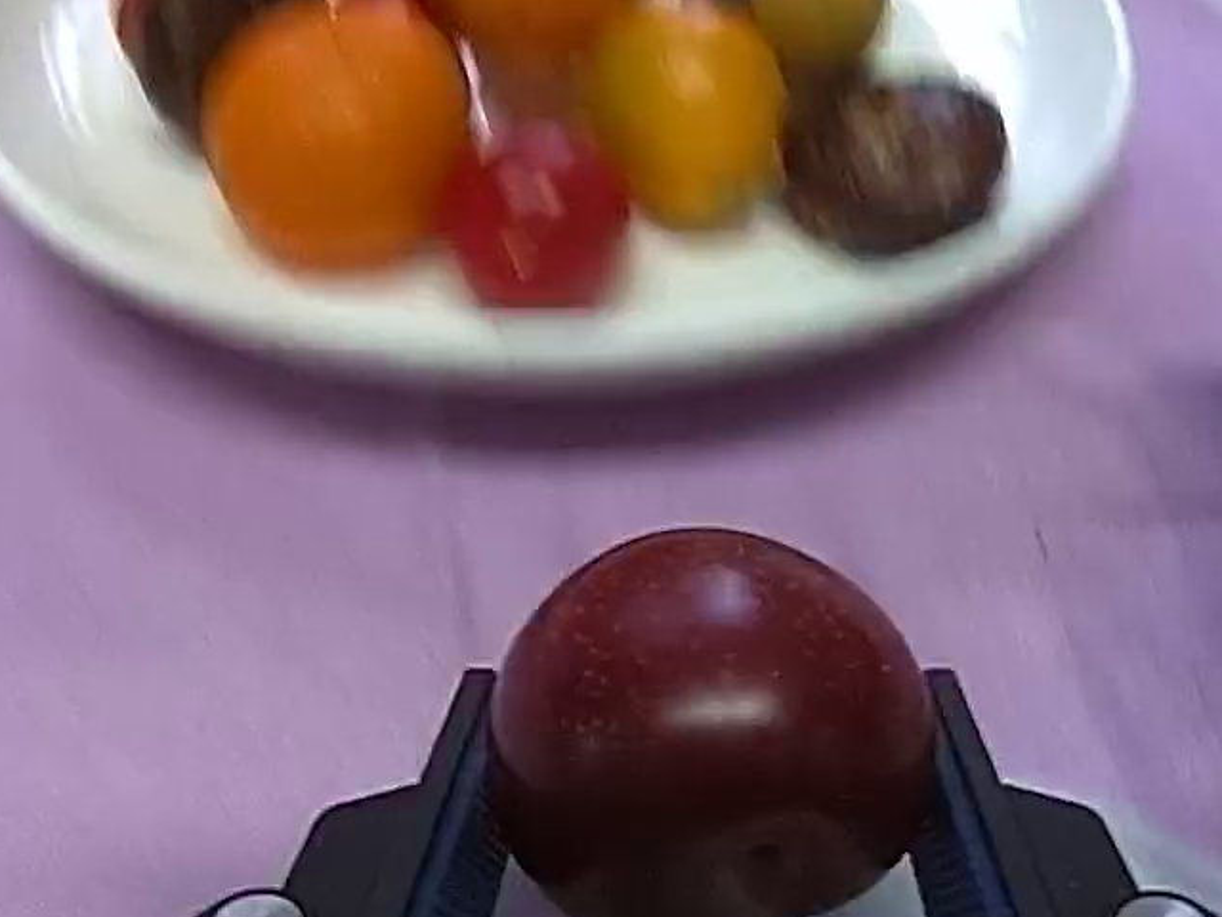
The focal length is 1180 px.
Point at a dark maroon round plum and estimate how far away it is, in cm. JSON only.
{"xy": [715, 736], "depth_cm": 9.1}
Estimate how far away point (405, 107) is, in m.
0.178
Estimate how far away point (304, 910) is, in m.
0.078
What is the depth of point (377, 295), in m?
0.195
